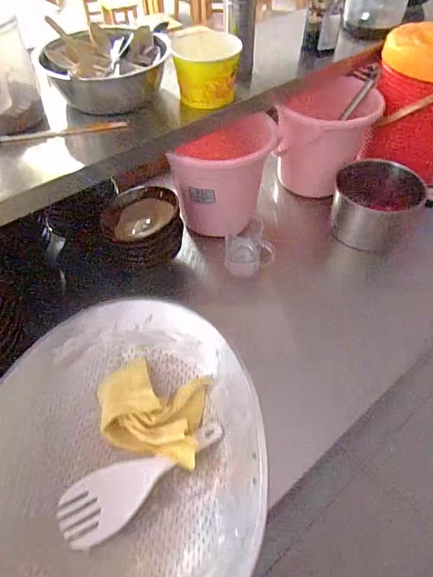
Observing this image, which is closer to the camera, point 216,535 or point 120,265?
point 216,535

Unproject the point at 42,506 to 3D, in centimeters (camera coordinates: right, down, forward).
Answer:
(-24.1, 30.3, 55.3)

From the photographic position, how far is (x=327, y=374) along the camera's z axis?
0.928m

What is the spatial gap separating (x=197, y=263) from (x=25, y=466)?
52.2 centimetres

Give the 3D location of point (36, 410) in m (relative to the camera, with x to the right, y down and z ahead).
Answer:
(-0.278, 0.189, 0.614)

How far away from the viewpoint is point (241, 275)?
0.898 m

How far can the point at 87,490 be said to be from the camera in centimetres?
57.7

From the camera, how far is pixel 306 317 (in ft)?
3.083

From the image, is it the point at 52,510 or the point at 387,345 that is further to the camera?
the point at 387,345

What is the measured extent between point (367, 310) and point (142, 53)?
0.733 m

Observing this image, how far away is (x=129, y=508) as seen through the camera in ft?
1.843

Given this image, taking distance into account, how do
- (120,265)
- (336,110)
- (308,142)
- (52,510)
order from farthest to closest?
(336,110)
(308,142)
(120,265)
(52,510)

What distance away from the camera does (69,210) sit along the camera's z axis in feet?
2.447

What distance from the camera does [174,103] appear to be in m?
0.791

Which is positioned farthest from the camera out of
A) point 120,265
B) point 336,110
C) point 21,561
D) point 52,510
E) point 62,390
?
point 336,110

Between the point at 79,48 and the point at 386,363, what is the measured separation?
0.920 meters

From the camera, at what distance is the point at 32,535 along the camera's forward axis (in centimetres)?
52.0

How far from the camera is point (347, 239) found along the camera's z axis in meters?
0.932

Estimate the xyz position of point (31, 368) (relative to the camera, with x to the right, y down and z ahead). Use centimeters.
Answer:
(-29.6, 12.7, 63.5)

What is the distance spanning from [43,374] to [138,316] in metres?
0.183

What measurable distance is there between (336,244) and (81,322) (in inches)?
23.78

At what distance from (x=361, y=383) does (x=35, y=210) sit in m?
0.776

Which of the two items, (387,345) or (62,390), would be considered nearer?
(62,390)
